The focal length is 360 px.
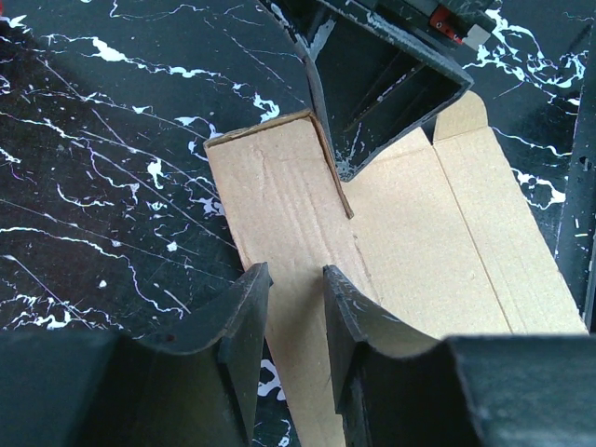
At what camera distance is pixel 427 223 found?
0.833ft

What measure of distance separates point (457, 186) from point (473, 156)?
27 mm

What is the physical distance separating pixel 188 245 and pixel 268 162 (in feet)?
0.351

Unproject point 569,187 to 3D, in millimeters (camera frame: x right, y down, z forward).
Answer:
(206, -30, 274)

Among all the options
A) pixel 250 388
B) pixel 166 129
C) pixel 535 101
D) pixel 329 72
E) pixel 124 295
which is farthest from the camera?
pixel 535 101

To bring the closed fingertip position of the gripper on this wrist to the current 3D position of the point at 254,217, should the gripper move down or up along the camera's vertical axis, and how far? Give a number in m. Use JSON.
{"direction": "up", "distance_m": 0.023}

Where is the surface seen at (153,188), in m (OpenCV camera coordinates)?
(-0.099, -0.026, 0.246)

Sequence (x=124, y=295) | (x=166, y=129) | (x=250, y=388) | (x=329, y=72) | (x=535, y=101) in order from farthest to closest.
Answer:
(x=535, y=101)
(x=166, y=129)
(x=124, y=295)
(x=329, y=72)
(x=250, y=388)

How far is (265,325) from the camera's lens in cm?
14.8

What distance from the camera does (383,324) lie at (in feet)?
0.282

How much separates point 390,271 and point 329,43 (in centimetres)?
15.3

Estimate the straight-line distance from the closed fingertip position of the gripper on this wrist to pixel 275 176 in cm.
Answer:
4.4

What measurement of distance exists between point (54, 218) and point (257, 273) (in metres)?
0.181

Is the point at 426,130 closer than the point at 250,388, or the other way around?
the point at 250,388

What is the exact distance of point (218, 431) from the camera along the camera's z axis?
0.226 ft

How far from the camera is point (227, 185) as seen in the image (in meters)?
0.159

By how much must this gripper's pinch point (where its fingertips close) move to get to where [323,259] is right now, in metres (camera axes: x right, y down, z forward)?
(0.012, -0.006, 0.005)

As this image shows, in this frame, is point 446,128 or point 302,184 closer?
point 302,184

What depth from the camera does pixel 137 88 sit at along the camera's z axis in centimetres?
26.0

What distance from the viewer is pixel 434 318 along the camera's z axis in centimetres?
23.7

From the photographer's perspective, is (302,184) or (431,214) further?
(431,214)

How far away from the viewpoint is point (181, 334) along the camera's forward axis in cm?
7.7

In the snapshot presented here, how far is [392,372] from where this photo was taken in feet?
0.150

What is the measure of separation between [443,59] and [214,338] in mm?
127

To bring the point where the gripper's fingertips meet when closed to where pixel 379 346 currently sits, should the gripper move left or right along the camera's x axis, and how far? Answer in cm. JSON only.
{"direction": "right", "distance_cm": 1.7}

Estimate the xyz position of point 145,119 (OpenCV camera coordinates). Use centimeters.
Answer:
(-10.9, -7.6, 25.6)
